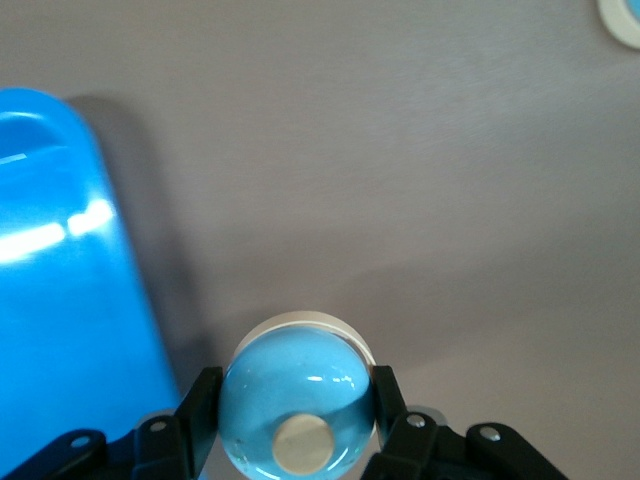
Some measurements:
I need to know which of the bright-blue tray seen at (60,251) and the blue bell seen at (296,401) is farther from the camera.
Answer:
bright-blue tray
Please report the distance between the lens and point (221,352). [cm] Just the number.
Answer:
23.6
How far away does point (268,300) sit from the point where this was shot? [cm] Just the number.
Answer:
23.1
